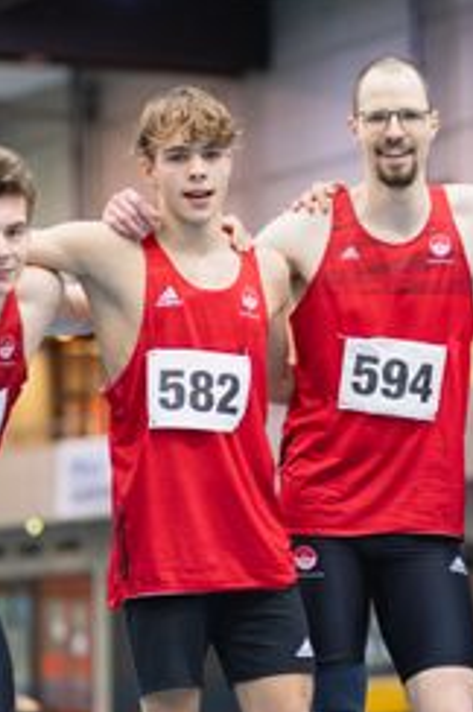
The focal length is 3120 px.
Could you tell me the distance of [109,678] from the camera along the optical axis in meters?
37.3

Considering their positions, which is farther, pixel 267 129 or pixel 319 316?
pixel 267 129

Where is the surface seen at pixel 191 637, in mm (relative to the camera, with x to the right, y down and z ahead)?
(-101, 629, 6979)

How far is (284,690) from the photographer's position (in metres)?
6.97

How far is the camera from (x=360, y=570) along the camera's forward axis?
7278mm

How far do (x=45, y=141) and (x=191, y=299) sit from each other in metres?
31.5

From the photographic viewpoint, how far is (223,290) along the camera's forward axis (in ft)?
23.1

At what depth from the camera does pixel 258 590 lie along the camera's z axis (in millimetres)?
6982

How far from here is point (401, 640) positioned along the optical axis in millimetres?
7259

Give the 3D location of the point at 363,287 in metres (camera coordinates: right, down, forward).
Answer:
(0.30, -0.16, 7.29)

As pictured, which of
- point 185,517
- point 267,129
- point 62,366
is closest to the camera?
point 185,517

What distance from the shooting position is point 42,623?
39.6 metres

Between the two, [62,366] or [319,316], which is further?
[62,366]

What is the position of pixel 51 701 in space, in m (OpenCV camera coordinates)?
(-2.32, 4.32, 39.10)

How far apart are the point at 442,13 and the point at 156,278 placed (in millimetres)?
24624

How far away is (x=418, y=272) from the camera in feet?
24.0

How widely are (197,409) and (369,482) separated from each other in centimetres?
50

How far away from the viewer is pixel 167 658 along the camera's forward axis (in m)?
6.95

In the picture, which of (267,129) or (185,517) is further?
(267,129)

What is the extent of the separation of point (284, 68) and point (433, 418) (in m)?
26.6

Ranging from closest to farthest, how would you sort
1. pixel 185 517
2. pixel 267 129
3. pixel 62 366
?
1. pixel 185 517
2. pixel 267 129
3. pixel 62 366

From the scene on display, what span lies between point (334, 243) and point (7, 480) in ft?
106

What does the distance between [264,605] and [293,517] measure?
0.33m
